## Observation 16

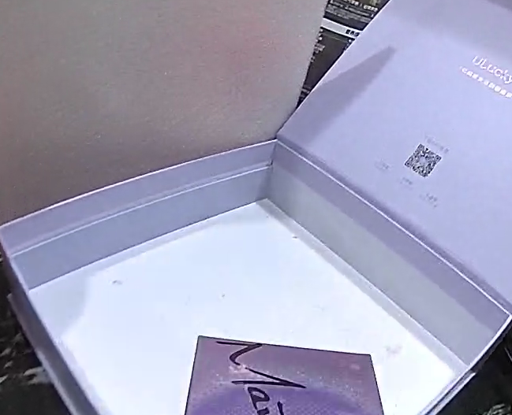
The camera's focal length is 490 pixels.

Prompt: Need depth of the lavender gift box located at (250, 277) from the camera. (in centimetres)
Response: 32.7 cm.

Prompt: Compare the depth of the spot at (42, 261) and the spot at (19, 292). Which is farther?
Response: That's the spot at (42, 261).

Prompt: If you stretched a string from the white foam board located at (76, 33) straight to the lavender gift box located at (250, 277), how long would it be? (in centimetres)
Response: The distance is about 19.7 cm.

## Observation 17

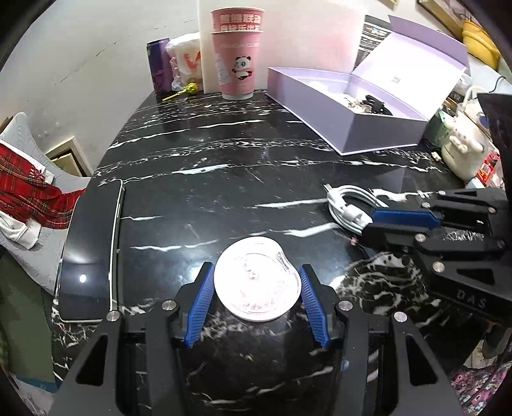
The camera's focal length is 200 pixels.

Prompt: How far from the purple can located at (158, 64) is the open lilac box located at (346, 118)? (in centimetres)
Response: roughly 40.5 cm

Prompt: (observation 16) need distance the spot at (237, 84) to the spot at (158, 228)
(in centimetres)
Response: It comes to 11.6 cm.

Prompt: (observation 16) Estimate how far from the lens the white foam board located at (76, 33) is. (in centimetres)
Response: The depth is 26.6 cm.

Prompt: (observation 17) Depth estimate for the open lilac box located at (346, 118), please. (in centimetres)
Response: Maybe 18.3 cm.

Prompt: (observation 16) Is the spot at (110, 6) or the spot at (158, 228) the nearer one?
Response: The spot at (110, 6) is closer to the camera.

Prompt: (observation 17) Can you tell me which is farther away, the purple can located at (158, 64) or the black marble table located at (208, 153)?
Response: The purple can is farther.

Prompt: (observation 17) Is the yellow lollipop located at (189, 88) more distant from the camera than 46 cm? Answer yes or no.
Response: No.

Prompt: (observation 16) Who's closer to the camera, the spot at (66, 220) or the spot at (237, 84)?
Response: The spot at (66, 220) is the nearer one.

